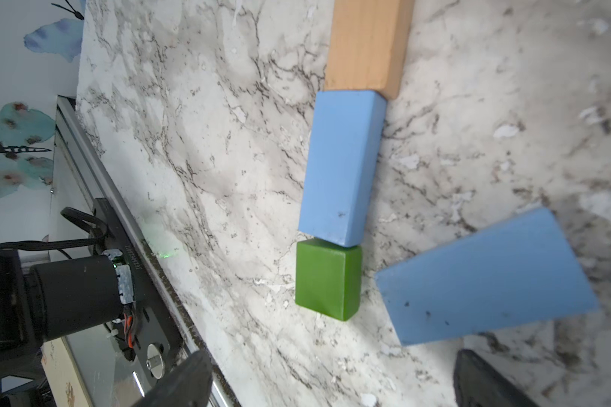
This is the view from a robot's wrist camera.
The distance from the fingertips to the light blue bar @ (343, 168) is 0.074 m.
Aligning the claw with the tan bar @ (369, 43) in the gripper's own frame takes 0.016 m right and 0.102 m up.
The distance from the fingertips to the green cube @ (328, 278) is 0.034 m.
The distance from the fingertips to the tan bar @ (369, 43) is 0.117 m.
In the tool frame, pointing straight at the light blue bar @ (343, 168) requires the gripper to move up.
